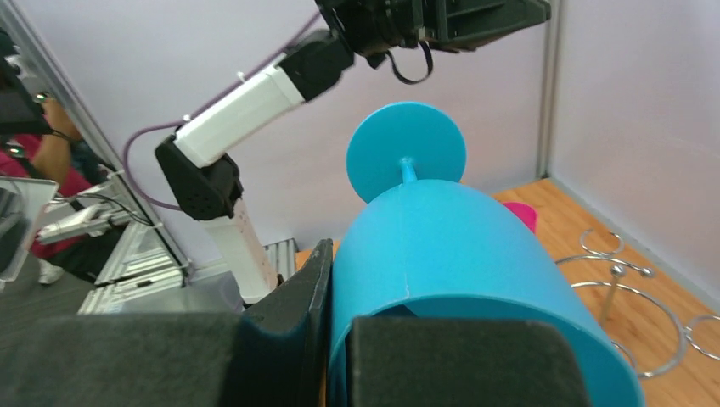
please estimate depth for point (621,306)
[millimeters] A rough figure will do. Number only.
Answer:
645
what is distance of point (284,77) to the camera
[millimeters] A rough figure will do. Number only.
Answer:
415
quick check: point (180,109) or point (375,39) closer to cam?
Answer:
point (375,39)
